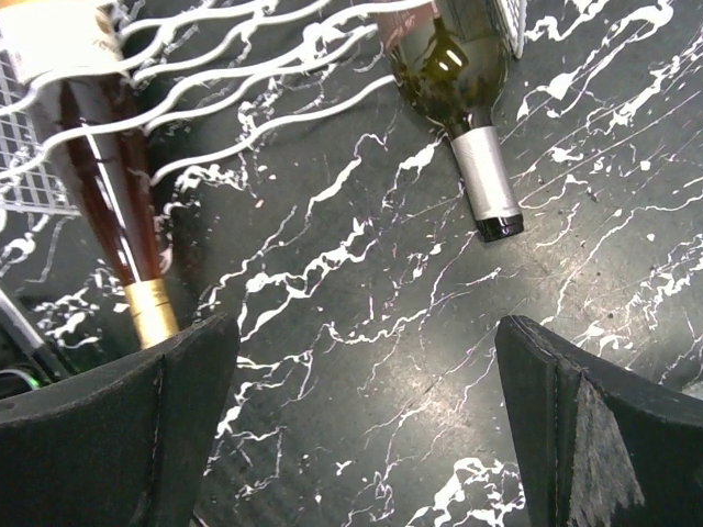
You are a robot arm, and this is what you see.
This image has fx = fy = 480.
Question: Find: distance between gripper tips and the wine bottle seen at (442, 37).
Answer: My estimate: 20.5 centimeters.

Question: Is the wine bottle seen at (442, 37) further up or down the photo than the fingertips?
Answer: The wine bottle seen at (442, 37) is further up in the photo.

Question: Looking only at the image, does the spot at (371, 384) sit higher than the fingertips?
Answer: No.

